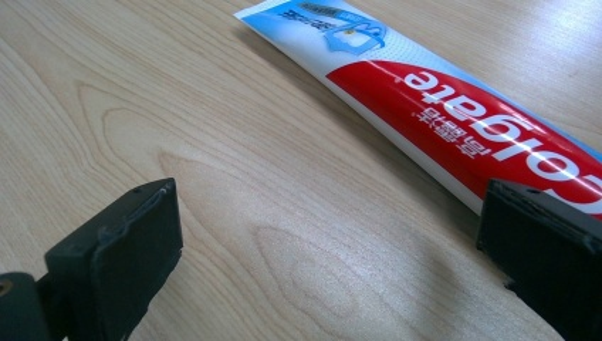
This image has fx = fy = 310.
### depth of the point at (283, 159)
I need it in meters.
0.135 meters

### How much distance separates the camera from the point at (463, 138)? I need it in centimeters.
10.2 centimeters

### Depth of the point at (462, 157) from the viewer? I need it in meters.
0.102 meters

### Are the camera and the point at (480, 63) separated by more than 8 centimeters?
Yes

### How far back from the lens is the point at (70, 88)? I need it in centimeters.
16.1 centimeters

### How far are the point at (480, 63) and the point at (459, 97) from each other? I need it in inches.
3.1 inches

